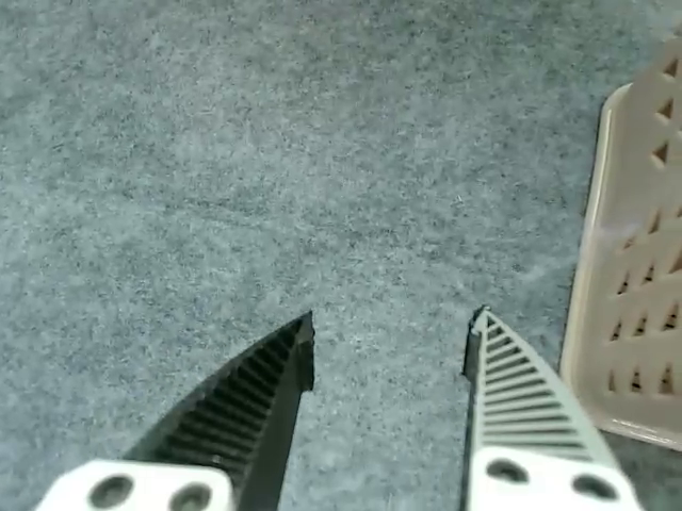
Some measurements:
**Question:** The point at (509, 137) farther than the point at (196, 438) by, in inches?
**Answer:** 4.8 inches

